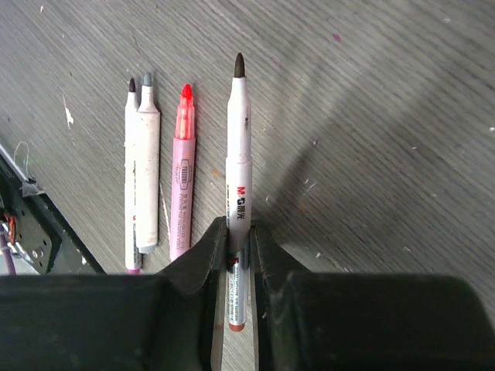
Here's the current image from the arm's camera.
With respect to the gripper tips, the lateral displacement of the red pen cap located at column 184, row 127 is 2.6 cm left.
Along the tool axis, the white marker located at column 148, row 115 sits beyond the tool tip by 5.0 cm.
The arm's lateral step to align the jaws with the white marker located at column 148, row 115 is 4.8 cm left.
The remaining forward travel before the fingers are even with the red pen cap located at column 184, row 127 is 3.6 cm.
